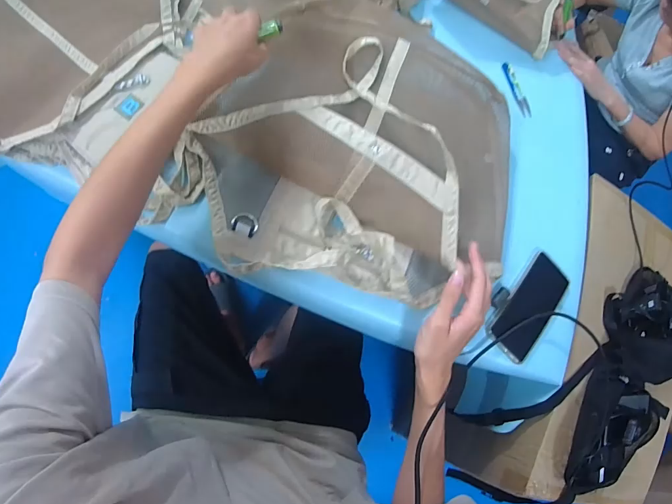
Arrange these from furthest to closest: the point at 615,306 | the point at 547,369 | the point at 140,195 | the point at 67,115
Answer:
the point at 615,306
the point at 547,369
the point at 67,115
the point at 140,195

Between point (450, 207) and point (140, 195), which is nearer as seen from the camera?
point (140, 195)

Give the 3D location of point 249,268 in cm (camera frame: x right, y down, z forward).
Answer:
(-9.9, 2.0, 45.4)

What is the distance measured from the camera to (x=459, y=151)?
1.934 feet

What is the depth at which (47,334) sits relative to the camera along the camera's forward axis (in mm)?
247

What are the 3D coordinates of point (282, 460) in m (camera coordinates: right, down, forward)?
(-0.068, 0.310, 0.537)

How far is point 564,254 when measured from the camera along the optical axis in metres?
0.582

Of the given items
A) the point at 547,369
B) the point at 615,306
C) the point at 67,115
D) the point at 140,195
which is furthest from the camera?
the point at 615,306

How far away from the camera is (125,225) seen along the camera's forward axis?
340 mm

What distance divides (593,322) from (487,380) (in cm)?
23.8

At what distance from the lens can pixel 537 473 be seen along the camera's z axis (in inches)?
20.52

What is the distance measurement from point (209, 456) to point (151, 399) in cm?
21.9

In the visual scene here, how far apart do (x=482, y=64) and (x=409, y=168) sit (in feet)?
1.135

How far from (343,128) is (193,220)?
0.230 meters

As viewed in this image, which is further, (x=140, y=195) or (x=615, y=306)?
(x=615, y=306)

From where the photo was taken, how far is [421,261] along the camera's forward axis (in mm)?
533

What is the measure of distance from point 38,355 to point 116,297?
39.74 inches

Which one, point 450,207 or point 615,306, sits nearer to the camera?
point 450,207

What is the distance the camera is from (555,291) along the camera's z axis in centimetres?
55.8

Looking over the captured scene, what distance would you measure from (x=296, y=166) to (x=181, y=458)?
1.276ft

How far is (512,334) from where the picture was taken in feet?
1.711

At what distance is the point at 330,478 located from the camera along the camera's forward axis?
547mm

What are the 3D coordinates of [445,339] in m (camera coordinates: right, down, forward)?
(0.129, 0.103, 0.452)
